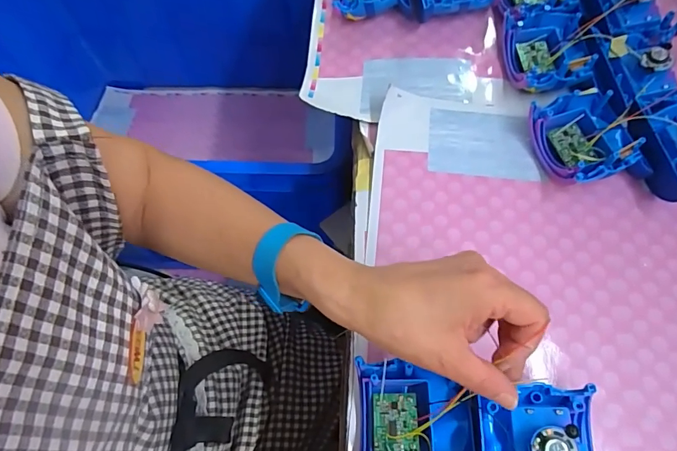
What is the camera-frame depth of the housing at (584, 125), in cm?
37.0
